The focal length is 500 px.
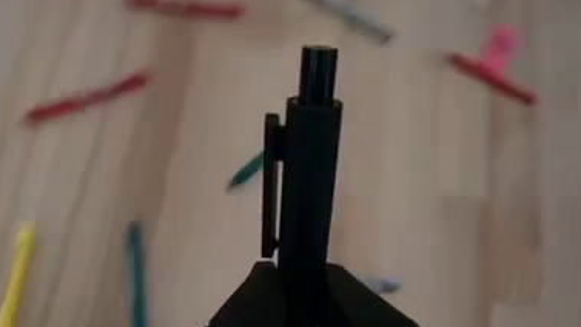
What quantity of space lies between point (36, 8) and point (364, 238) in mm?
283

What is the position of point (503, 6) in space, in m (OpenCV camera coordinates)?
(0.196, -0.144, 0.486)

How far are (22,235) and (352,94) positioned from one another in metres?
0.256

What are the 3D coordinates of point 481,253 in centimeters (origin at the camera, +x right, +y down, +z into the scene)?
(14.5, 6.9, 38.5)

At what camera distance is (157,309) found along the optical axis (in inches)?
11.79

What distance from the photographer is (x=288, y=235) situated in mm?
98

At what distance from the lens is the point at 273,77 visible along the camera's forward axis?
0.385 m

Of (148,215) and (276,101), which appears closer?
(148,215)

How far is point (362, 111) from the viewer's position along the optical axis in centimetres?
39.8

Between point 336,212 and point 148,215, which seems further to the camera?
point 336,212

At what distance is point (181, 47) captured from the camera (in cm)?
37.1

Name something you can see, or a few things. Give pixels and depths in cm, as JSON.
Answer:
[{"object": "bright yellow pen", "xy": [8, 309], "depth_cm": 26.9}, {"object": "dark green stick", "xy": [137, 292], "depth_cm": 29.7}, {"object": "slim black clip pen", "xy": [301, 202], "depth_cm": 9.5}]

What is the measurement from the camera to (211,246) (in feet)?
1.063

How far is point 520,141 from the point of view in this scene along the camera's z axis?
43.5cm

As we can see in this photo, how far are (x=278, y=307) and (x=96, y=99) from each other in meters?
0.293

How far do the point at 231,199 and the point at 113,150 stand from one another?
0.086 m

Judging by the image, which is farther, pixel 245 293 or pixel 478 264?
pixel 478 264

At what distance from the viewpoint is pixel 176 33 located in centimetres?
37.3
